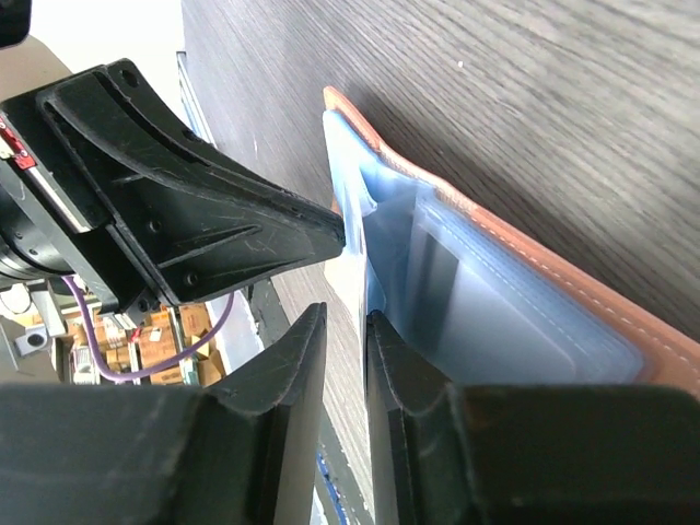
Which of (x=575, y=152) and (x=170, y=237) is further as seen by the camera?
(x=170, y=237)

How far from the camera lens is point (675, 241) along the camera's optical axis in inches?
3.05

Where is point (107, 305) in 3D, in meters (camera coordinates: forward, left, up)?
(0.184, 0.106, -0.019)

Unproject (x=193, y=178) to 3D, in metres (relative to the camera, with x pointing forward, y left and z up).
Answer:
(0.171, 0.063, 0.033)

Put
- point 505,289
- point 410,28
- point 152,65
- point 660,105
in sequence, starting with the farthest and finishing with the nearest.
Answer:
point 152,65 → point 410,28 → point 505,289 → point 660,105

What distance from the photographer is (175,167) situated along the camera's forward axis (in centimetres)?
17.0

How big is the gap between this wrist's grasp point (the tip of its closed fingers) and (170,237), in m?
0.092

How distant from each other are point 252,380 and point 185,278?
12.9 centimetres

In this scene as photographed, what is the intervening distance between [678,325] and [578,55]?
0.187ft

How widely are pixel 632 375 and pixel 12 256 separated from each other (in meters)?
0.233

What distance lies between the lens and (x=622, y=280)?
0.289ft

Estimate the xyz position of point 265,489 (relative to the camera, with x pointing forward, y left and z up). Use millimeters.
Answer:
(61, 12, -33)

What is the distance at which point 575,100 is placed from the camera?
0.090 metres

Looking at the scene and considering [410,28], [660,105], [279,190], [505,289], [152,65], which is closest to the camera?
[660,105]

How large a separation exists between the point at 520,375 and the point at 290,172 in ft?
0.677

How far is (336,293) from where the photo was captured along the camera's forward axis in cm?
23.9

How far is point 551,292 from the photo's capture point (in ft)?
0.293

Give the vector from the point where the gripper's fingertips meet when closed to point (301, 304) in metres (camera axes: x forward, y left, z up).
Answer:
(0.158, 0.033, -0.013)

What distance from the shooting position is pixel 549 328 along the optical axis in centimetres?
8.8

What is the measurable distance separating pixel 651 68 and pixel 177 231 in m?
0.173

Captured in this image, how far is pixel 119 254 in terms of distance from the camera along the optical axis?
183 mm

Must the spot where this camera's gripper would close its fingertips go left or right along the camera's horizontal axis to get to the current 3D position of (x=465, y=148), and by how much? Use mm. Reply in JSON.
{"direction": "right", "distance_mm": 36}

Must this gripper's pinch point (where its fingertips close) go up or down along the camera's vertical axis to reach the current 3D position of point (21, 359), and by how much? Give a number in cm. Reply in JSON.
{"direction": "down", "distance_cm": 16.4}

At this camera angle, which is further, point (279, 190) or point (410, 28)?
point (279, 190)

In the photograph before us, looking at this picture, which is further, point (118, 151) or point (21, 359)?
point (21, 359)

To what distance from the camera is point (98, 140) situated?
0.153 meters

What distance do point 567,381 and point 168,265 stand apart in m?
0.160
